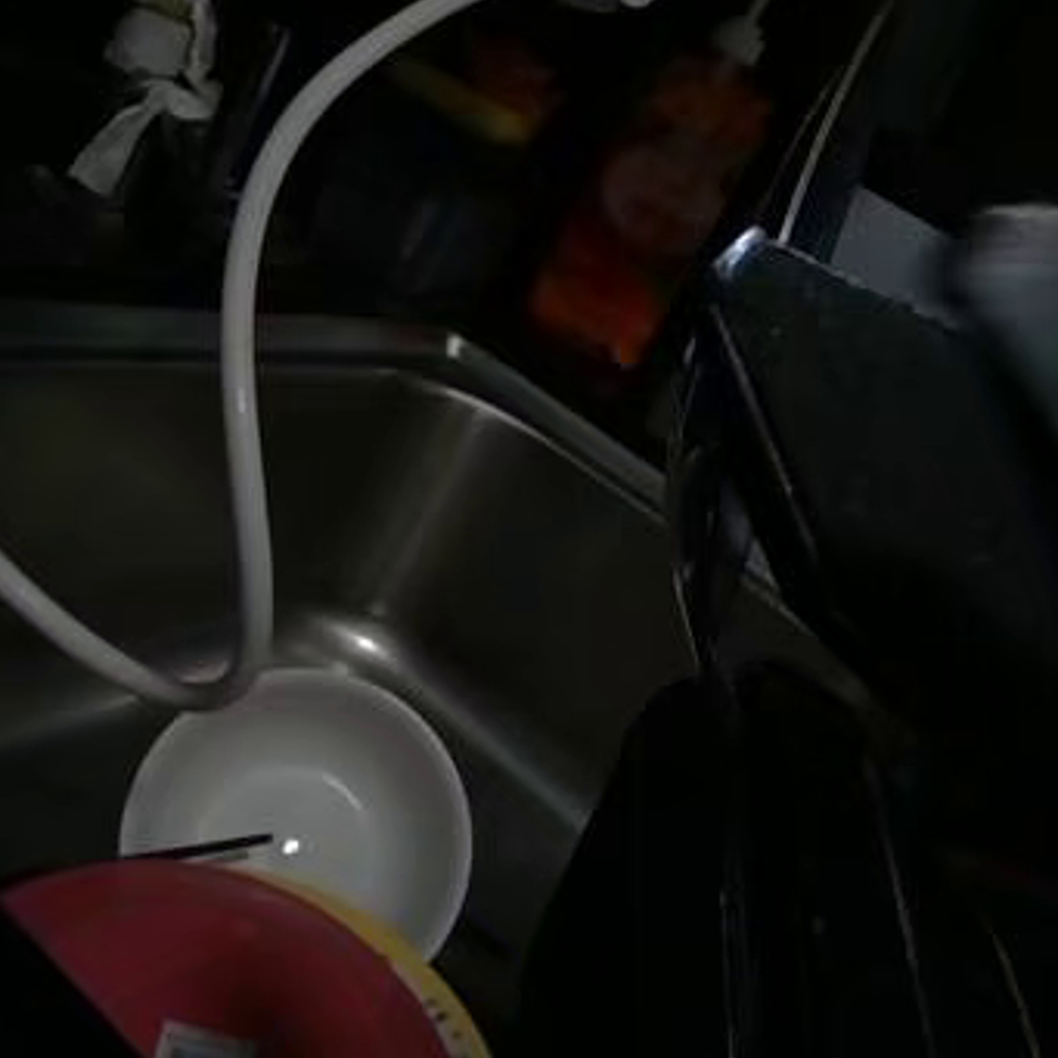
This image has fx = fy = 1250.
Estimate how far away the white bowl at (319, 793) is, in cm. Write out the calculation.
Physical size ≈ 14.4 cm
Edges: (160, 739), (469, 844)
Size in the image = √((469 − 160)² + (844 − 739)²) = 326 px
Depth = focal length × physical size ÷ size in the image = 1250 × 14.4 ÷ 326 = 55.2 cm
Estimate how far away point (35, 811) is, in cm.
51.0
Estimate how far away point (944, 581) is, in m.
0.077
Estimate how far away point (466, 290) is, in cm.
77.1
